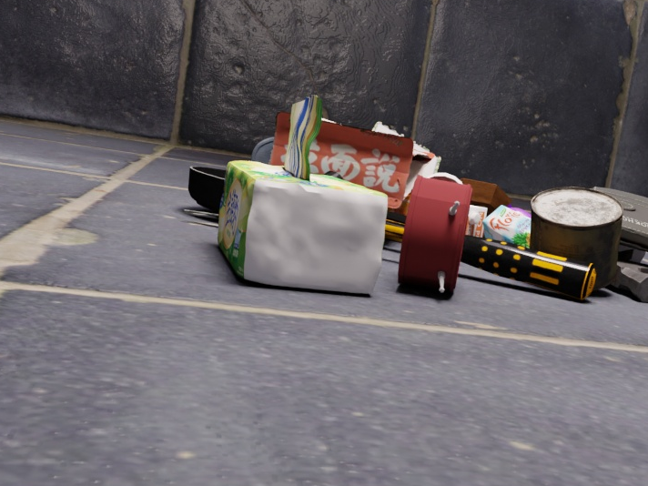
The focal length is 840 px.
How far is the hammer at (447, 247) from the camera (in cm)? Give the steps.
Edges: (399, 252), (596, 269)
True span parallel to the image plane ~ 19.2 cm
Apparent span = sqrt((596 - 399)**2 + (269 - 252)**2) = 198 px
Depth = focal length * true span / apparent span = 840 * 19.2 / 198 = 81.5 cm
